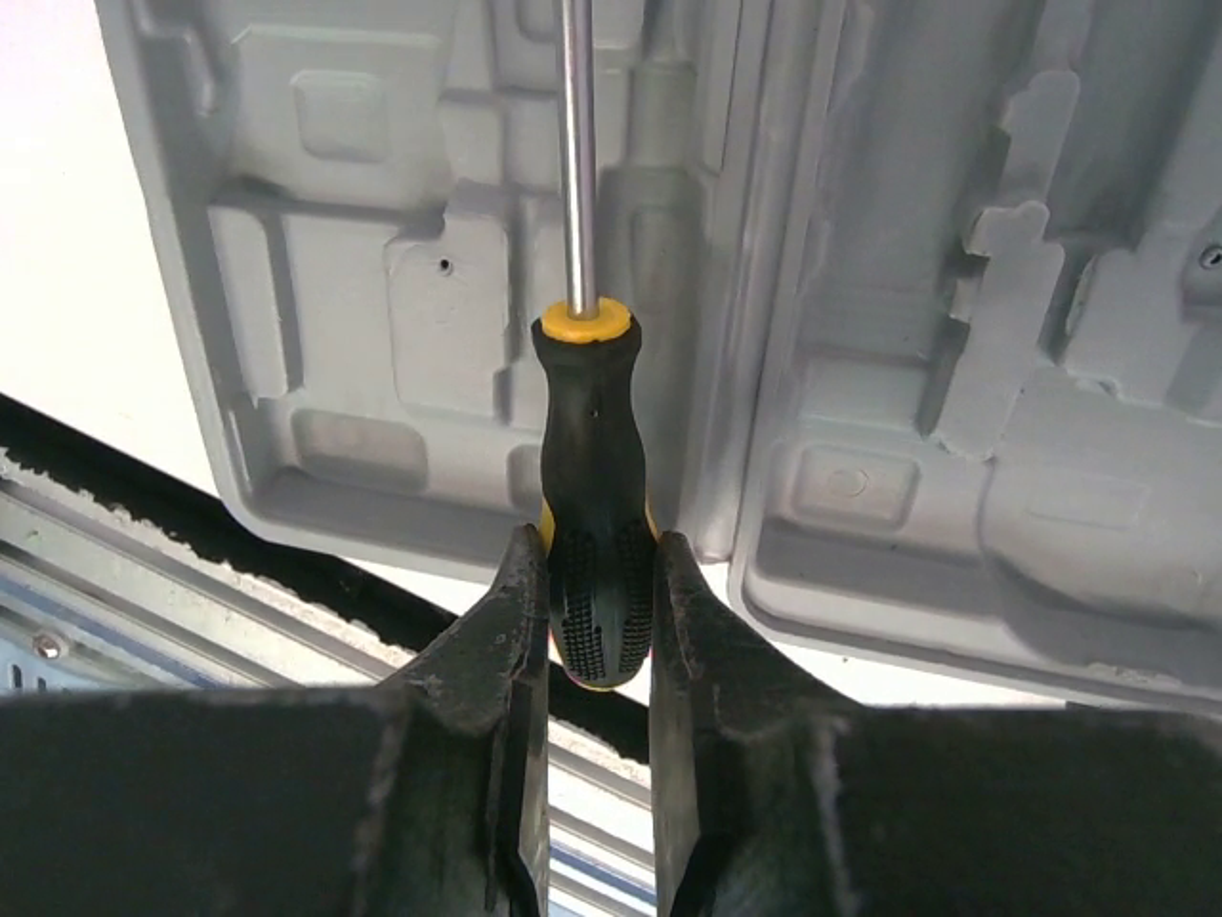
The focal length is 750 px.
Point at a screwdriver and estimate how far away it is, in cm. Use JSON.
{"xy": [600, 535], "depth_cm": 13.1}
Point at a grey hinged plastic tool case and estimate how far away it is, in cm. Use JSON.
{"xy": [909, 234], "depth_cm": 13.8}
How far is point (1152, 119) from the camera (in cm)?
11.9
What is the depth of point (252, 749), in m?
0.03
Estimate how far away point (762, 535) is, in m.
0.17
